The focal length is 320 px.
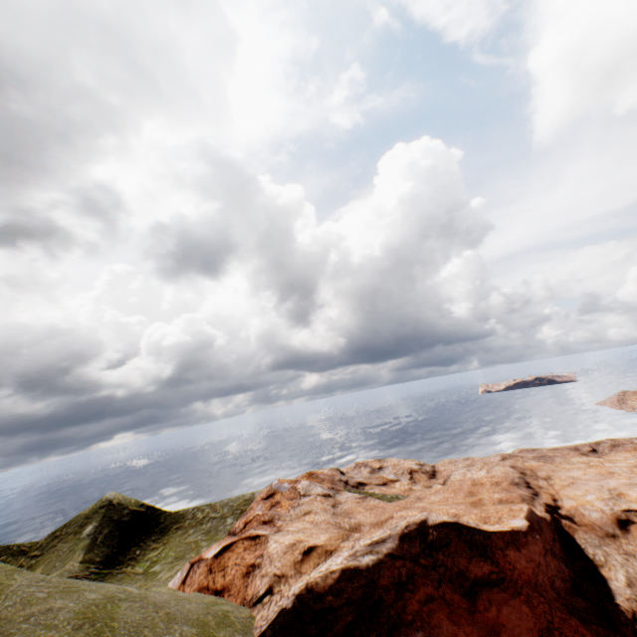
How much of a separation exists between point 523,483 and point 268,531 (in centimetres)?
2766

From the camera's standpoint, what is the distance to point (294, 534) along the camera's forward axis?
1838cm

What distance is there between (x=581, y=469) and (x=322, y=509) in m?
33.8

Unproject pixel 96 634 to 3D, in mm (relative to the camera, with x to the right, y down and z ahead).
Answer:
(-6553, 9310, 9383)

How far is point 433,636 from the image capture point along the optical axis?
13.6m

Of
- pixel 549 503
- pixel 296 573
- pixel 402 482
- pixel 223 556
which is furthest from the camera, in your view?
pixel 402 482

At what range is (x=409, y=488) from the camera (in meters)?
35.5

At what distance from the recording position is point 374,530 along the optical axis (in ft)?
68.9

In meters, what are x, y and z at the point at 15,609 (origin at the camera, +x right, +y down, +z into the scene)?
(-8.88, 8.53, 9.33)

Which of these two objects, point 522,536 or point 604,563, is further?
point 604,563

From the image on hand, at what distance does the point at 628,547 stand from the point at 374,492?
19837 mm

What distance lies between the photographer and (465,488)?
32.1 m

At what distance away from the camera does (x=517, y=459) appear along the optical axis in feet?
133

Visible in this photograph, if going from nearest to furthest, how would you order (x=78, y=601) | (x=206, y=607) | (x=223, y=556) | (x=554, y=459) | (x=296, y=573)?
(x=78, y=601) → (x=206, y=607) → (x=296, y=573) → (x=223, y=556) → (x=554, y=459)

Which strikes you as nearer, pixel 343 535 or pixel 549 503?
pixel 343 535

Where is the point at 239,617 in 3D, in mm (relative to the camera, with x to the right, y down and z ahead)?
(-3270, 12362, 13164)

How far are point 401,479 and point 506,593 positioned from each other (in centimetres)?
2349

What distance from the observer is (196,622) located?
11711 millimetres

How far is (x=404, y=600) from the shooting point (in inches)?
562

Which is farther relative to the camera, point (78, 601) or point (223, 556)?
point (223, 556)

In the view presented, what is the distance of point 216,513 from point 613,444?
5748 centimetres

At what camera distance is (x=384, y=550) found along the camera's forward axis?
15562 mm

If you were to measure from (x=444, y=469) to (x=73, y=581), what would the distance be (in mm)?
42259
